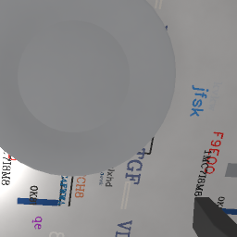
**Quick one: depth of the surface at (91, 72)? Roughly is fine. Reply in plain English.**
It's about 385 mm away.

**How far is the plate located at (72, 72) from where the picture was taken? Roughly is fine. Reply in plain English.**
It's 381 mm away.

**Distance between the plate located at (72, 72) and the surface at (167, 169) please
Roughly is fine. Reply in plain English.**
About 178 mm.

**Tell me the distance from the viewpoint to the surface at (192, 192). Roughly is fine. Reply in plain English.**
Roughly 461 mm.

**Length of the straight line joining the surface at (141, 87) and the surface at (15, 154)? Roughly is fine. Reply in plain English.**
About 164 mm apart.

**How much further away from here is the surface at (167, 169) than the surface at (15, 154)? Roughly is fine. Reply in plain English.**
71 mm behind.

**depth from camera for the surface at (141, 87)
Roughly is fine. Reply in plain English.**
I'd say 397 mm.

